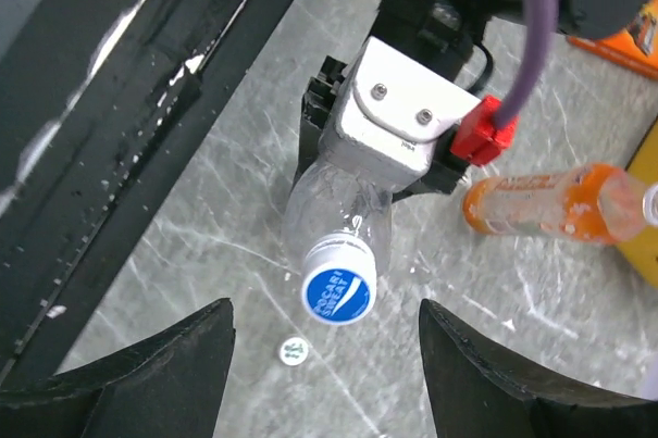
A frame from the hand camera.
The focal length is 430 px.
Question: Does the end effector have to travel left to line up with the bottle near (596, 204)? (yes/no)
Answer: No.

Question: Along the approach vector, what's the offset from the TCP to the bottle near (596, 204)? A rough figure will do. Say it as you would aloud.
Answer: Sixteen centimetres.

